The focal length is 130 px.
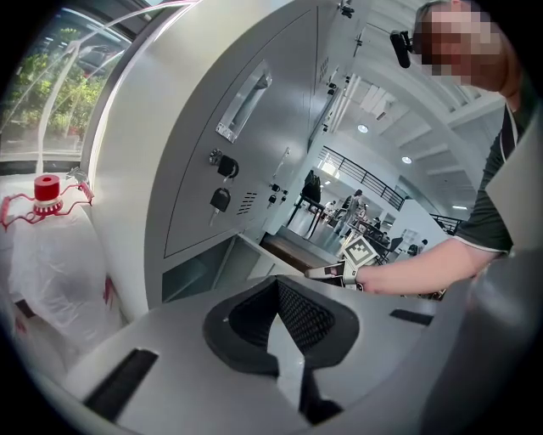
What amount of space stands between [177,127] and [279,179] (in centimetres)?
43.4

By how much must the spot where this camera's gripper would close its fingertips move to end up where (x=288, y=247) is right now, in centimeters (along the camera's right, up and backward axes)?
(12.6, -28.6, -111.5)

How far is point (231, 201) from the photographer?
241mm

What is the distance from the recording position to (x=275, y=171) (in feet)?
1.275

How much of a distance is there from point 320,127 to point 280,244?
997 mm

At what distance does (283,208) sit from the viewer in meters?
1.032

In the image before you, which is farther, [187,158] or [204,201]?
[204,201]

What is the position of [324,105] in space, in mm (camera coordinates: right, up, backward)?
(222, 482, -459)

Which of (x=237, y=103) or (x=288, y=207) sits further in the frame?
(x=288, y=207)

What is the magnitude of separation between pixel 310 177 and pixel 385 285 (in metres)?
1.530

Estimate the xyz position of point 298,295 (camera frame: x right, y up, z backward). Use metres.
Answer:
(0.015, -0.052, -0.073)

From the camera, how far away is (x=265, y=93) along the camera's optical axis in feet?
0.472

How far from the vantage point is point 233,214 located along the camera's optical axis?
0.283m

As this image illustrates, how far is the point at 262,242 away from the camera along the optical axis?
45.07 inches

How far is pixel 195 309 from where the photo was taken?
5.1 cm

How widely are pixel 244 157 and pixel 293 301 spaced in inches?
8.08

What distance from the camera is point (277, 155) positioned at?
12.92 inches

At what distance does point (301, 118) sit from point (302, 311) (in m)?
0.433

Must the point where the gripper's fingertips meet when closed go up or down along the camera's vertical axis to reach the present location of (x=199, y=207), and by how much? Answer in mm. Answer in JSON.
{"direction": "up", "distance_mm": 60}

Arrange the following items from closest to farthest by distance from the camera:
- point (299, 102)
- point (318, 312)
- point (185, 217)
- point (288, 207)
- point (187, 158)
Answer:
point (318, 312), point (187, 158), point (185, 217), point (299, 102), point (288, 207)

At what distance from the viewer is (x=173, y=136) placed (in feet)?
0.263

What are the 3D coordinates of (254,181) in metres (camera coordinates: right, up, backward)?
(-0.047, 0.074, -0.294)

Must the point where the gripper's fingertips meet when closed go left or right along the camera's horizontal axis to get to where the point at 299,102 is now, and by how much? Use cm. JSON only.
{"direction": "right", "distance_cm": 5.1}

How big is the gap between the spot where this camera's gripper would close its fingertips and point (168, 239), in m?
0.141

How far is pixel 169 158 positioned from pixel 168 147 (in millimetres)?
10

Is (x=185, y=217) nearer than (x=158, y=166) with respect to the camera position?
No

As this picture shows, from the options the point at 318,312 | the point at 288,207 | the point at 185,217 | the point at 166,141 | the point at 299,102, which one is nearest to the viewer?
the point at 318,312
